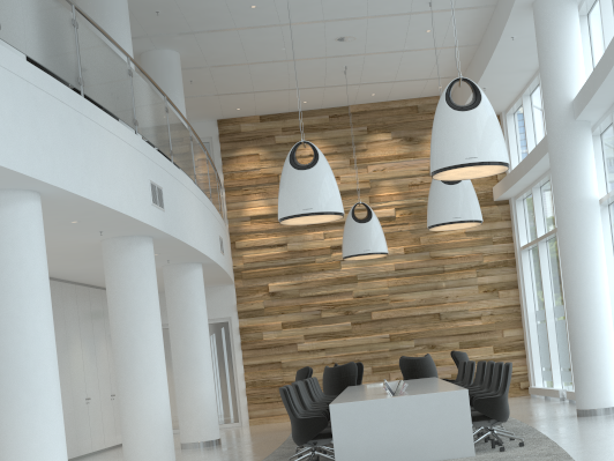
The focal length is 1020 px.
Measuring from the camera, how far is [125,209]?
12.0 metres

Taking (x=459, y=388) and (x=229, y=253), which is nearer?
(x=459, y=388)

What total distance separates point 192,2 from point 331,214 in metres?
4.47

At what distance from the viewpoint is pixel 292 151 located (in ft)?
45.2

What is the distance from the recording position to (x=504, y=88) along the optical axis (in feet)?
66.2

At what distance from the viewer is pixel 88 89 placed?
11.4 m

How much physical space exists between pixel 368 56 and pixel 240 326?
6.70 meters

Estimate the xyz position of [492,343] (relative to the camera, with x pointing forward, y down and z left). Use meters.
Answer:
(21.83, 2.43, -4.00)

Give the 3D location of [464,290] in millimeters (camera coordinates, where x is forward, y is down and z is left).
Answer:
(22044, 1290, -3415)

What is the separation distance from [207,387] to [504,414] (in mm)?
7372

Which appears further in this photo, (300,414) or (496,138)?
(300,414)

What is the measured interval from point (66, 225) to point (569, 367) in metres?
10.6

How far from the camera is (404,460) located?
423 inches

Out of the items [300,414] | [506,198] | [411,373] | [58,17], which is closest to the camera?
[58,17]

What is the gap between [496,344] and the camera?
21826 millimetres

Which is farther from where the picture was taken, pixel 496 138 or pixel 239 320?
pixel 239 320

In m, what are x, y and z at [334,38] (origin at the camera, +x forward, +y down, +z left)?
(18.09, -3.27, -0.49)

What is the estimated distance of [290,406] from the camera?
1106cm

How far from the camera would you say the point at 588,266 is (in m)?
14.5

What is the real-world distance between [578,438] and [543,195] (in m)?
9.37

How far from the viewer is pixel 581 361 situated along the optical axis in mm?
14443

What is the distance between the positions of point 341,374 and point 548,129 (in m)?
5.73

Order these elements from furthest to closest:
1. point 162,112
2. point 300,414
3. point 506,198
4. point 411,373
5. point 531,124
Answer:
point 506,198, point 531,124, point 411,373, point 162,112, point 300,414
